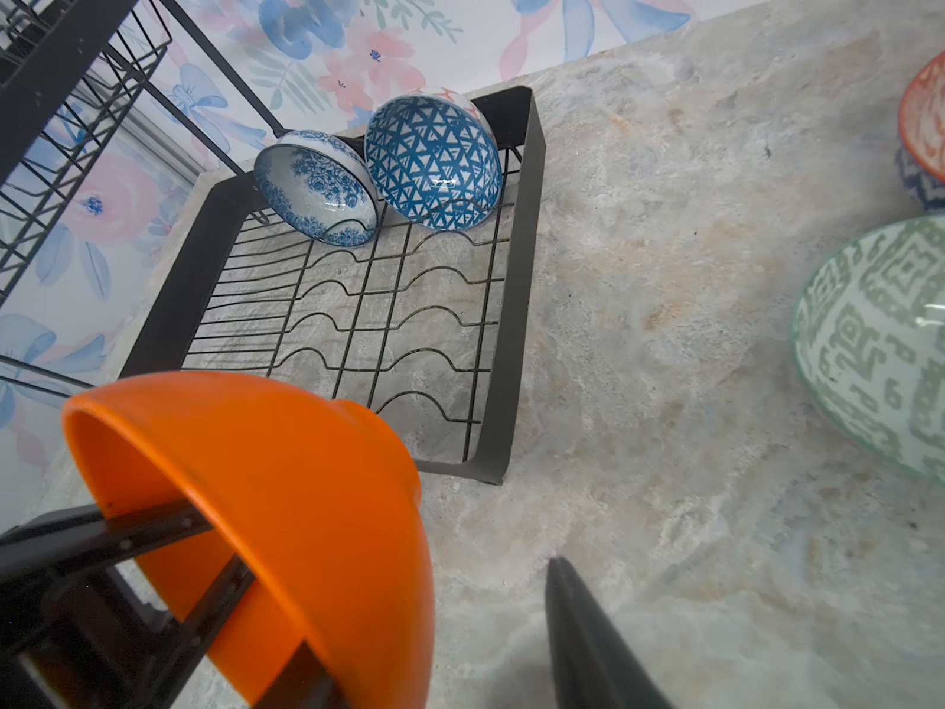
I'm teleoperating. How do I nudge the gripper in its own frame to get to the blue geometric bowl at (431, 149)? It's 24 mm to the left, 82 mm up and 346 mm forward in the gripper's frame.
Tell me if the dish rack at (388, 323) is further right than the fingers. nope
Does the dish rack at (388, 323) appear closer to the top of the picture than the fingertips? Yep.
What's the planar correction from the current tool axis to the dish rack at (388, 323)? The alignment correction needed for the dish rack at (388, 323) in the end effector's frame is 61 mm to the left and 44 mm down.
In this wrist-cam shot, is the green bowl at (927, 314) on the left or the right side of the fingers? Right, judging by the image.
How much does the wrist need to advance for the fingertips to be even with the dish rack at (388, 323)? 258 mm from the fingertips.
